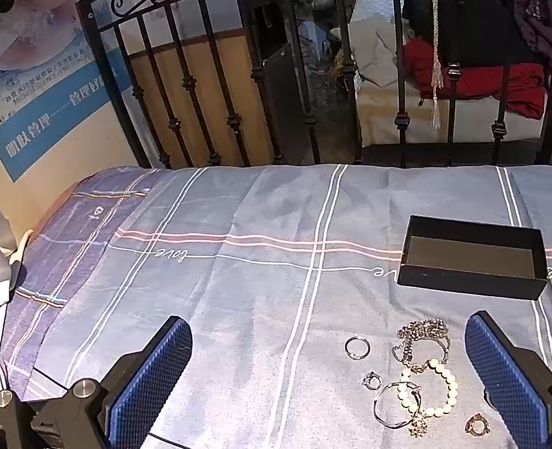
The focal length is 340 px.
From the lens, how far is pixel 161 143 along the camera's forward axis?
3.687 ft

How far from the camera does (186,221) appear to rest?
624 millimetres

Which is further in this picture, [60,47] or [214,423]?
[60,47]

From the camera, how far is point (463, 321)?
0.358 meters

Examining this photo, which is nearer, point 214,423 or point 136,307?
point 214,423

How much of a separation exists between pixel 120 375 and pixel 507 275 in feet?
1.378

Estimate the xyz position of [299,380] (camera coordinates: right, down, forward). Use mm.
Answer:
(22, 175, 354)

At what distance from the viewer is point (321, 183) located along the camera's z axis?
613mm

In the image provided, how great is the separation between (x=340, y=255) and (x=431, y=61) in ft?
3.268

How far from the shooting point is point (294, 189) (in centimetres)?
61.4

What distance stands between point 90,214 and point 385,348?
27.82 inches

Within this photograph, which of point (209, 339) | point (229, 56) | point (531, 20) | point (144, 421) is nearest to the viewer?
point (144, 421)

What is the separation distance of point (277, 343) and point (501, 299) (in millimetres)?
292

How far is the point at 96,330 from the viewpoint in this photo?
1.538ft

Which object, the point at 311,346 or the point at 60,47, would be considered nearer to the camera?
the point at 311,346

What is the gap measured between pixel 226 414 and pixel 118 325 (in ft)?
0.775

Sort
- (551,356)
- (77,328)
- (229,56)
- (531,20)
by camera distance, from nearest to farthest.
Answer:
(551,356), (77,328), (229,56), (531,20)

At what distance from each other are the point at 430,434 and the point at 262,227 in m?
0.395

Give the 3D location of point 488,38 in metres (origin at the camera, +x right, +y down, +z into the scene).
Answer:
(0.797, -0.736, 0.986)

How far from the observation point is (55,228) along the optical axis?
0.739 metres

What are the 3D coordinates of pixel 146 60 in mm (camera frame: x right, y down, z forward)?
(-414, -491, 909)

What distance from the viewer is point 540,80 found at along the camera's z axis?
924mm

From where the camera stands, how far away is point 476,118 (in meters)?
1.047
